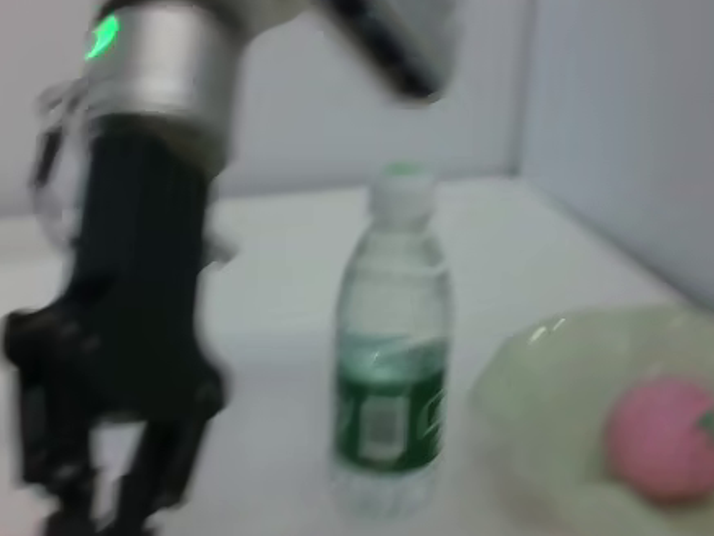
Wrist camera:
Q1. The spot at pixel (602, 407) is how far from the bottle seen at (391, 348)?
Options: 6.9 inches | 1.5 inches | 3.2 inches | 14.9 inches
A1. 6.9 inches

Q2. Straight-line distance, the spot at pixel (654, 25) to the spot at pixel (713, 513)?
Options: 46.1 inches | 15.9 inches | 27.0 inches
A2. 15.9 inches

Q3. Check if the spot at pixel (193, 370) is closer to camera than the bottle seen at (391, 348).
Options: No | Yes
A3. Yes

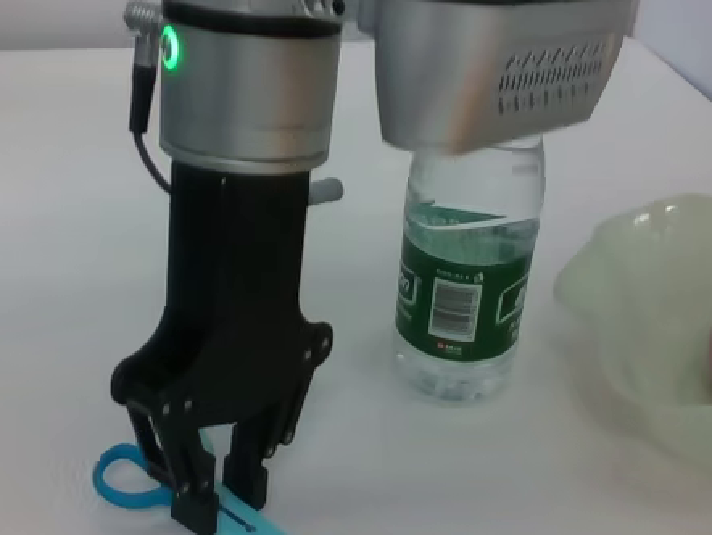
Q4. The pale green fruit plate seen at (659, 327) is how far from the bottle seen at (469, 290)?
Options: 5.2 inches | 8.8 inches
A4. 5.2 inches

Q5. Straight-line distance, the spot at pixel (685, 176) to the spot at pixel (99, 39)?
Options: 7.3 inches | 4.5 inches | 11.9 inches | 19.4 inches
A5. 19.4 inches

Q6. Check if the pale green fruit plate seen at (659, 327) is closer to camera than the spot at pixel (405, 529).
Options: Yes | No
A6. No

